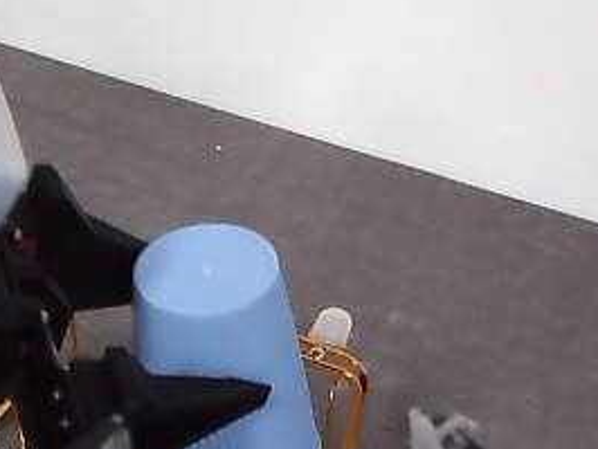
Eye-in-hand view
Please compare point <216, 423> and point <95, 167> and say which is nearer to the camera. point <216, 423>
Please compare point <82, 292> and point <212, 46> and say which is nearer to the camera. point <82, 292>
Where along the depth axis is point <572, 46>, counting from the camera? approx. 0.794 m
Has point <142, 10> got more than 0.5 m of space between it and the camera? yes
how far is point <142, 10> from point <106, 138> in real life approx. 0.123 m
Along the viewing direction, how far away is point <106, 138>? approx. 0.878 m
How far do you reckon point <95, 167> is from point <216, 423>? approx. 0.521 m
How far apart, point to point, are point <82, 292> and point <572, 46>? approx. 0.523 m
